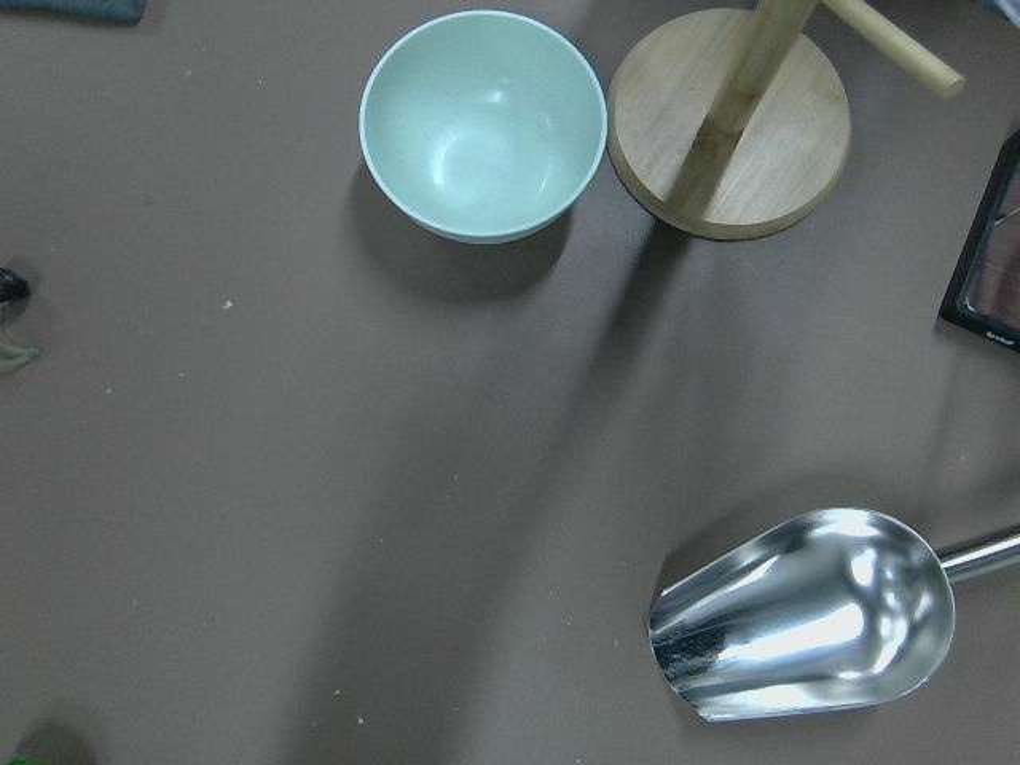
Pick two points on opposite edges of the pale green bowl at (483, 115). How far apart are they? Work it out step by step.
True size ≈ 13.2 cm
Opposite edges: (400, 207), (566, 40)
Apparent size = sqrt((566 - 400)^2 + (207 - 40)^2) = 235 px
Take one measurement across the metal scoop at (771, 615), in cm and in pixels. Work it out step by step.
True size ≈ 15.0 cm
Opposite edges: (648, 628), (951, 598)
Apparent size = sqrt((951 - 648)^2 + (628 - 598)^2) = 304 px
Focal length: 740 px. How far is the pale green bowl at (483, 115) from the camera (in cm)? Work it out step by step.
Depth = focal length * true size / apparent size = 740 * 13.2 / 235 = 41.6 cm
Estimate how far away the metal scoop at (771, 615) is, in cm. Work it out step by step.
Depth = focal length * true size / apparent size = 740 * 15.0 / 304 = 36.5 cm
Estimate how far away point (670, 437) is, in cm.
42.5
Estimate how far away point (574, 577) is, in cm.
41.0
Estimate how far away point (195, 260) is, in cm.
44.5
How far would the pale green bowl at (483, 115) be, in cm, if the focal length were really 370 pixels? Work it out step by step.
Depth = focal length * true size / apparent size = 370 * 13.2 / 235 = 20.8 cm
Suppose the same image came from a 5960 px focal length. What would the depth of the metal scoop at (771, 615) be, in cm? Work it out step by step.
Depth = focal length * true size / apparent size = 5960 * 15.0 / 304 = 294.1 cm
